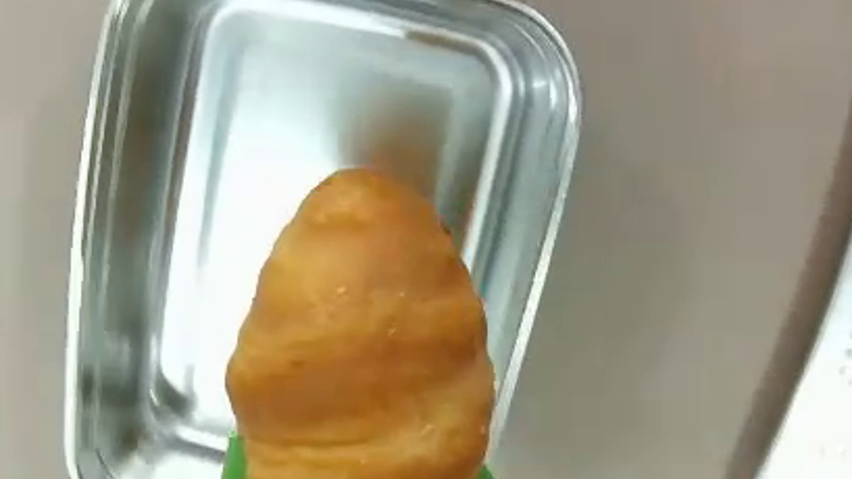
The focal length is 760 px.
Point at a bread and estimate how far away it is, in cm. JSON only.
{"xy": [359, 371], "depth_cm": 11.0}
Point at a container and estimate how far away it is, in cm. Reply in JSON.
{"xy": [267, 65], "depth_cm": 22.9}
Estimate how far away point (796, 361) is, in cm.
26.0
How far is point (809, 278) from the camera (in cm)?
25.0
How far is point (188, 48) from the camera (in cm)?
22.3
